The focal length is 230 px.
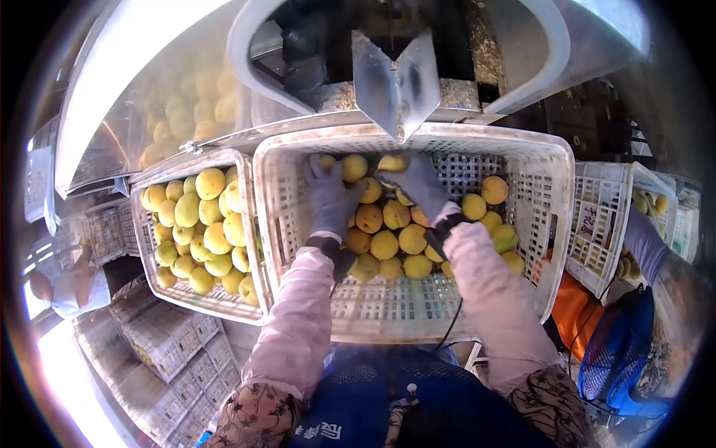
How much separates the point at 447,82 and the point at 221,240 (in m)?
0.497

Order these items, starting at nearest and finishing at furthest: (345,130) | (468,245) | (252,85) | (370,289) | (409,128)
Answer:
(252,85) → (409,128) → (345,130) → (468,245) → (370,289)

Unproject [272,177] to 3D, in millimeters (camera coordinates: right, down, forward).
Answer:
(-165, -90, 362)

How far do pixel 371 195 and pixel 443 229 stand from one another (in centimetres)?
21.6

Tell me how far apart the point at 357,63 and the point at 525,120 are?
151.2 cm

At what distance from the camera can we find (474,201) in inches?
19.67

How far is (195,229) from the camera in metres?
0.469

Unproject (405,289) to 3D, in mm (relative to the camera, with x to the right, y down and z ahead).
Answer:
(89, 144, 535)

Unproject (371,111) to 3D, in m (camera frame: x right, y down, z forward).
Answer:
(0.003, -0.118, 0.206)

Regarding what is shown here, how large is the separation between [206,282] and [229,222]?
0.804 feet

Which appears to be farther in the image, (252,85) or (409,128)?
(409,128)

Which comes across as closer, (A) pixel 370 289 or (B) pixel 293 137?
(B) pixel 293 137

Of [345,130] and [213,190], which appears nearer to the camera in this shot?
[345,130]

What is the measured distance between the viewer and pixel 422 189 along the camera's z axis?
39.6 cm

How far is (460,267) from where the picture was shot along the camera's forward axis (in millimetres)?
350

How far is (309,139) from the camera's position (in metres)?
0.305

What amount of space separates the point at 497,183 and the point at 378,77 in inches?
15.68

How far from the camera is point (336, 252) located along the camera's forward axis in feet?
1.361

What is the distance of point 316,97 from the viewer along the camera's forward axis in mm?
225

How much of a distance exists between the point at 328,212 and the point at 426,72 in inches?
11.61

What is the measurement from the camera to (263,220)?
1.133 ft

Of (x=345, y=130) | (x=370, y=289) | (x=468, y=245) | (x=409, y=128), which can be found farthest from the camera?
(x=370, y=289)

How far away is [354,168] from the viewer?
516 mm
